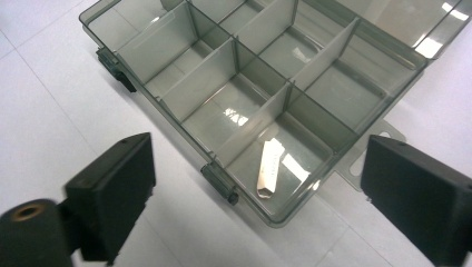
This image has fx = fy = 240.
- I'm curious how wide the small white strip is.
- 0.01m
- Roughly how long would you say the small white strip is?
a. 0.04m b. 0.03m
- a.
- Give me the depth of the small white strip.
a. 0.07m b. 0.16m
- b.
